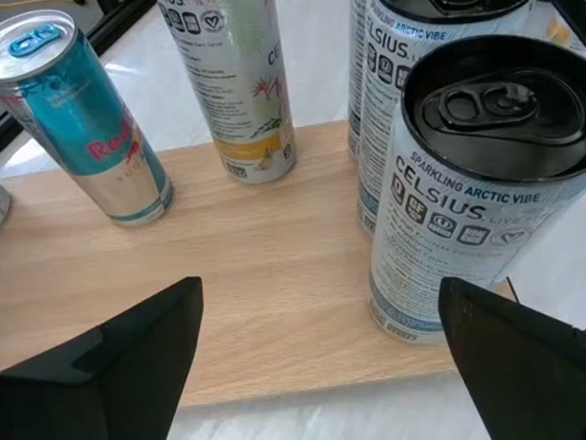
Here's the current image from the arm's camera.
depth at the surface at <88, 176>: 23.0 centimeters
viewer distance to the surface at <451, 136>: 10.5 centimeters
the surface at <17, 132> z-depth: 41.7 centimeters
